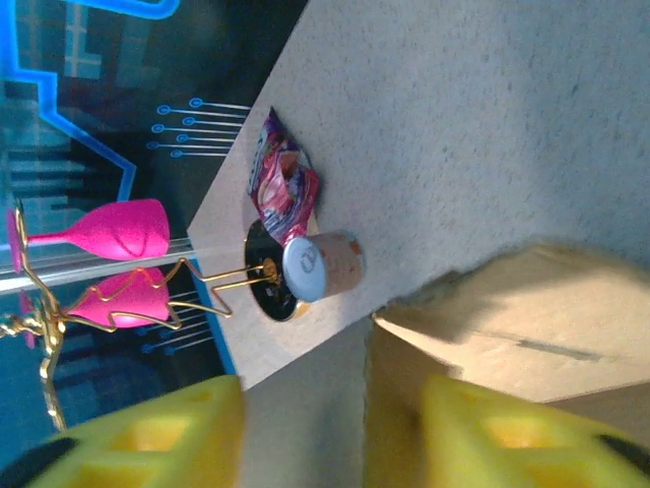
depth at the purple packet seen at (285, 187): 503 millimetres.
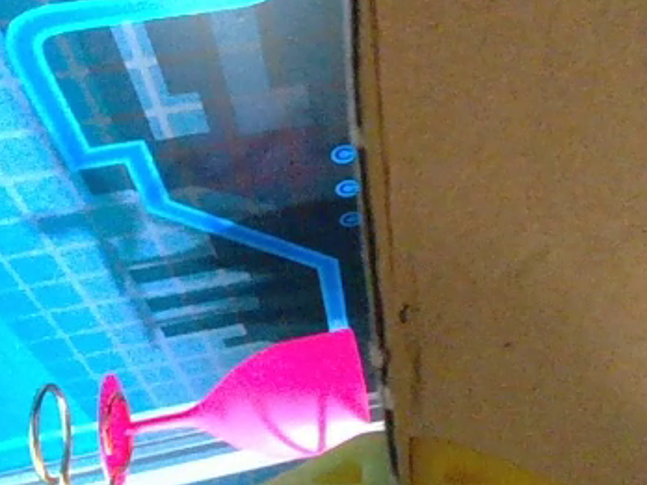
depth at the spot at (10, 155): 452 millimetres.
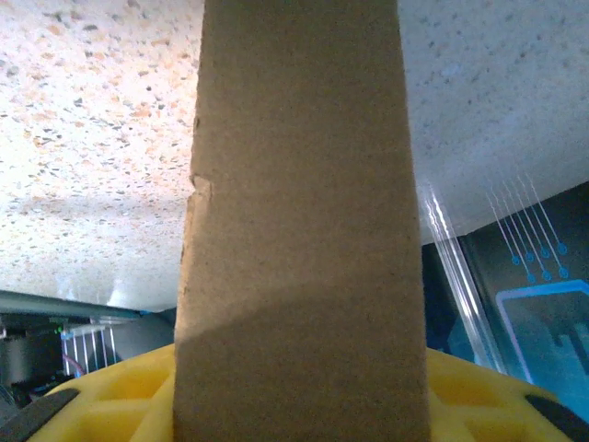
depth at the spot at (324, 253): 58 millimetres.
